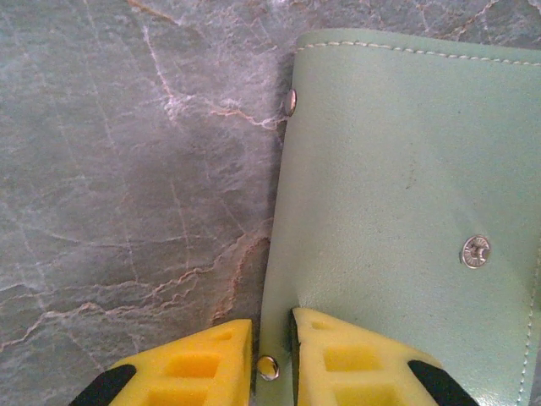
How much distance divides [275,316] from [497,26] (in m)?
0.113

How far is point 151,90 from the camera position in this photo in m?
0.083

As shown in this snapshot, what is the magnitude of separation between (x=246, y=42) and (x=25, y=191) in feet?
0.217

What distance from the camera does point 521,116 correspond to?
87mm

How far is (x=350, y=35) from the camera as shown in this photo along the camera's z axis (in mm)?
78

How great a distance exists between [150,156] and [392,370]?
0.072 metres

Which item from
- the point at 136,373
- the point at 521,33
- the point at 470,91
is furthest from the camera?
the point at 521,33

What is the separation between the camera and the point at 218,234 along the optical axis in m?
0.091

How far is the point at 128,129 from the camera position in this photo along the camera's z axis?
0.083 metres

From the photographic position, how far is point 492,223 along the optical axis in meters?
0.089

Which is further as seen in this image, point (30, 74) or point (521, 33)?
point (521, 33)

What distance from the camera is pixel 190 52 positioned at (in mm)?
84

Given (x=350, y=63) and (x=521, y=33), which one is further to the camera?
(x=521, y=33)

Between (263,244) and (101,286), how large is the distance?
4.4cm

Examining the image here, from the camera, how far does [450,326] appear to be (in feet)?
0.306

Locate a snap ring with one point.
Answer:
[268,366]

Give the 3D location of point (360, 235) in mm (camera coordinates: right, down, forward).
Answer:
(24, 8, 85)

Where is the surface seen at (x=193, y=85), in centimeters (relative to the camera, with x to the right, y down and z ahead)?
(-1.9, -3.1, 8.5)
